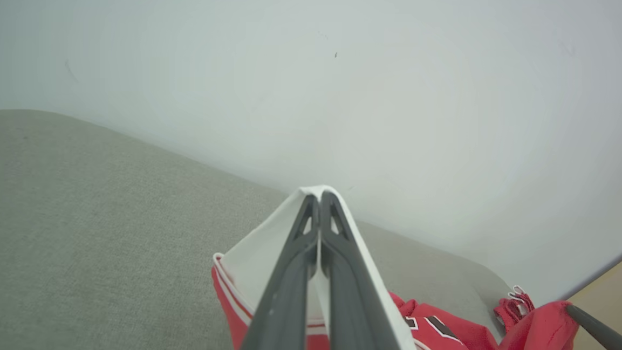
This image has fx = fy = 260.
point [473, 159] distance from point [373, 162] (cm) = 24.7
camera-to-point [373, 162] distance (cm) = 57.8
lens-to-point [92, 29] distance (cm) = 40.0
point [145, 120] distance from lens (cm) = 47.6
